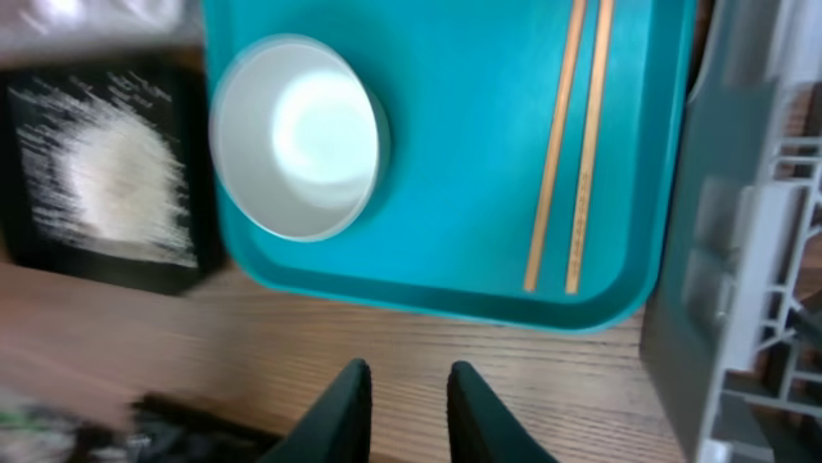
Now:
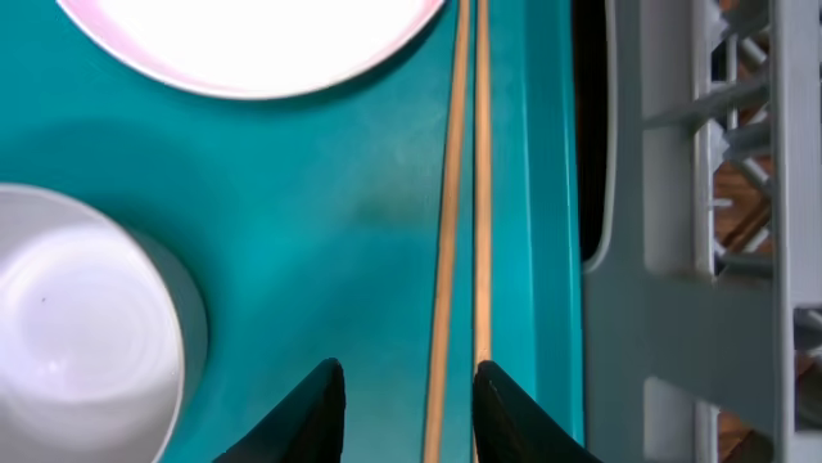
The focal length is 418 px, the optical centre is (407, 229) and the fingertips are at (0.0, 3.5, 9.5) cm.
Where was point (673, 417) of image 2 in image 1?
[719, 206]
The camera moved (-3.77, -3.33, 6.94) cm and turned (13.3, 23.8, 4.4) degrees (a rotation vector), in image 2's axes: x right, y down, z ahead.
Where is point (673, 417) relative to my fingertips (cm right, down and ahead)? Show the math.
Match in image 1: (719, 206)
Lens distortion: small
Corrected for the turn = (719, 206) rotated by (-13.3, -23.8, -4.4) degrees = (505, 286)
Disparity in x = 505 - 673 = -168 px
Pixels from centre = 505 - 407 = 98 px
Depth = (focal length · move right - pixels from centre · move ahead) / disparity = (418 · (-3.77) - 98 · 6.94) / (-168) = (-1575.86 - 680.12) / (-168) = -2255.98 / (-168) = 13.4 cm
Right of the camera = (x - centre x) · depth / focal length = (673 - 407) · 13.4 / 418 = 8.5 cm
Down from the camera = (y - centre y) · depth / focal length = (417 - 229) · 13.4 / 418 = 6.0 cm
From the fingertips = (right, down, depth) - fingertips = (8.5, 6.0, 13.4) - (0.0, 3.5, 9.5) = (8.5, 2.5, 3.9) cm
If I closed now, would that point be between the fingertips? no
